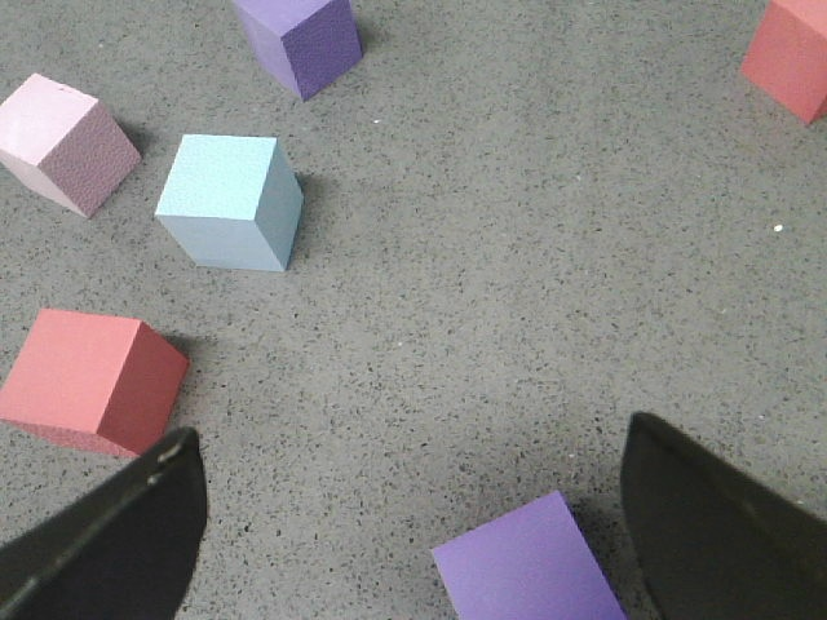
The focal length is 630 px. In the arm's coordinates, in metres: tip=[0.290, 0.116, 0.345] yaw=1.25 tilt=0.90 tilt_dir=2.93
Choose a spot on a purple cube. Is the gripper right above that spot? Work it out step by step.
Purple cube: pixel (303, 39)
Going straight down, the gripper lands at: (481, 580)
Error right in the image ≈ -0.098 m
Error up in the image ≈ 0.343 m
Image right, in the arm's axes = (cos(yaw), sin(yaw)) = (cos(1.25), sin(1.25)) = (0.315, 0.949)
Image up, in the arm's axes = (-sin(yaw), cos(yaw)) = (-0.949, 0.315)
Move = error right × image right + error up × image up = -0.098 × (0.315, 0.949) + 0.343 × (-0.949, 0.315) = (-0.356, 0.015) m
Target = tip + move = (0.290, 0.116) + (-0.356, 0.015) = (-0.066, 0.131) m
Distance to move = √((-0.356)² + 0.015²) = 0.356 m
Lined up (within 0.02 m)? 0.356 ≥ 0.02, so no
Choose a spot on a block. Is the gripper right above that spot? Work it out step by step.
Block: pixel (65, 147)
Going straight down, the gripper lands at: (481, 580)
Error right in the image ≈ -0.245 m
Error up in the image ≈ 0.257 m
Image right, in the arm's axes = (cos(yaw), sin(yaw)) = (cos(1.25), sin(1.25)) = (0.315, 0.949)
Image up, in the arm's axes = (-sin(yaw), cos(yaw)) = (-0.949, 0.315)
Move = error right × image right + error up × image up = -0.245 × (0.315, 0.949) + 0.257 × (-0.949, 0.315) = (-0.321, -0.152) m
Target = tip + move = (0.290, 0.116) + (-0.321, -0.152) = (-0.031, -0.036) m
Distance to move = √((-0.321)² + (-0.152)²) = 0.355 m
Lined up (within 0.02 m)? 0.355 ≥ 0.02, so no
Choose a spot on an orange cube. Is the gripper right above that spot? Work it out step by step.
Orange cube: pixel (785, 61)
Going straight down, the gripper lands at: (481, 580)
Error right in the image ≈ 0.212 m
Error up in the image ≈ 0.302 m
Image right, in the arm's axes = (cos(yaw), sin(yaw)) = (cos(1.25), sin(1.25)) = (0.315, 0.949)
Image up, in the arm's axes = (-sin(yaw), cos(yaw)) = (-0.949, 0.315)
Move = error right × image right + error up × image up = 0.212 × (0.315, 0.949) + 0.302 × (-0.949, 0.315) = (-0.220, 0.296) m
Target = tip + move = (0.290, 0.116) + (-0.220, 0.296) = (0.070, 0.412) m
Distance to move = √((-0.220)² + 0.296²) = 0.369 m
Lined up (within 0.02 m)? 0.369 ≥ 0.02, so no
